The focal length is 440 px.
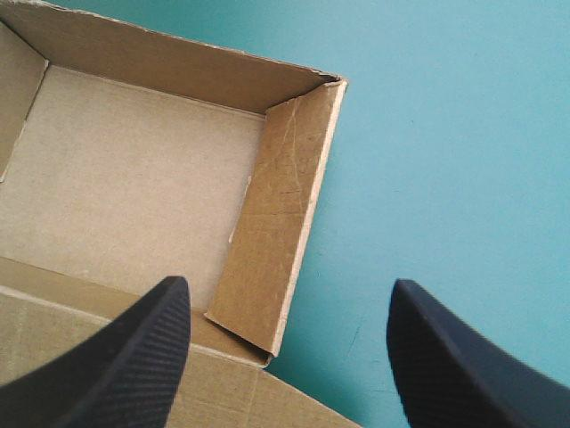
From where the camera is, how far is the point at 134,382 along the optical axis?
0.083m

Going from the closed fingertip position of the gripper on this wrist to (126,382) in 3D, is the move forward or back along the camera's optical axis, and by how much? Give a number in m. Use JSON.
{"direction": "back", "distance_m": 0.044}

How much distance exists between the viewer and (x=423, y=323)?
96 mm

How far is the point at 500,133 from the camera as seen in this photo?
0.385m

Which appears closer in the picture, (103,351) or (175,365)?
(103,351)

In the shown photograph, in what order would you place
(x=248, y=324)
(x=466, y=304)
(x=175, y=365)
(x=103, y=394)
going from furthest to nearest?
(x=466, y=304)
(x=248, y=324)
(x=175, y=365)
(x=103, y=394)

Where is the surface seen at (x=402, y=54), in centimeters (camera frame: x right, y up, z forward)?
(10.8, 12.7, 40.5)

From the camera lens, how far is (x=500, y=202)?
37.1 cm

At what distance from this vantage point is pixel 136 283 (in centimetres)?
35.8

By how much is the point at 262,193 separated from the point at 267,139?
0.051 metres

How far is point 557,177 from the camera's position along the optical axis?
1.230ft

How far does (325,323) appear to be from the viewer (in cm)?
34.8

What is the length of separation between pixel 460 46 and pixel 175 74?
257mm

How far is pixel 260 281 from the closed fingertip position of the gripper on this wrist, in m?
0.169

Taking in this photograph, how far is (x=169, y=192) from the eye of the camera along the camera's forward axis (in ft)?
1.225

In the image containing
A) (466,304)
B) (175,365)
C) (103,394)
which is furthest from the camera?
(466,304)

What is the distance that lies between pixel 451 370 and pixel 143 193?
12.97 inches

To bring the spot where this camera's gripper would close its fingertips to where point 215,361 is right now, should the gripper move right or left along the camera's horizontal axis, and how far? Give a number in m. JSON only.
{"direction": "left", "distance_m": 0.039}

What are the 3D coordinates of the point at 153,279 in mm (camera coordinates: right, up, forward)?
(-106, -70, 358)

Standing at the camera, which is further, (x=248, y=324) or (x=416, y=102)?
(x=416, y=102)

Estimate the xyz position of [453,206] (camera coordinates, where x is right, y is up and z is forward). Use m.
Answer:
(0.142, -0.011, 0.370)

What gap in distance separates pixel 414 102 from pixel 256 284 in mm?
220

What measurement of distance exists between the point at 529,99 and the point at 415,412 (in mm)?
370

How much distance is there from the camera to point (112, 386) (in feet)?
0.236

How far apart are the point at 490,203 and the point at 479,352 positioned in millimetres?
318

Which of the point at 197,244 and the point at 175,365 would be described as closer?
the point at 175,365

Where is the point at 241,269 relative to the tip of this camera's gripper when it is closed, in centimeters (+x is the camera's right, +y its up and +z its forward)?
(-3.2, -2.4, 19.9)
